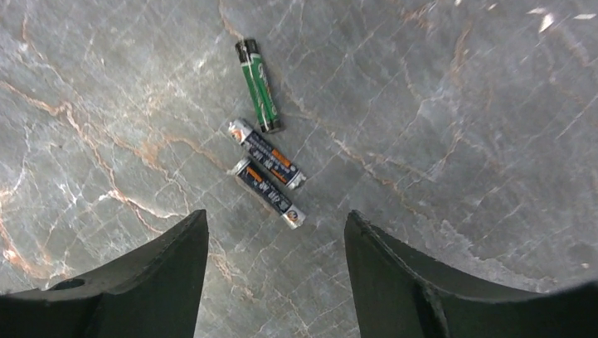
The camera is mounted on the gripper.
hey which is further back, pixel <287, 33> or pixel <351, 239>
Pixel <287, 33>
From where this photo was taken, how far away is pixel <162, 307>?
0.089 meters
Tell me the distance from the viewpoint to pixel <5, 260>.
0.176 meters
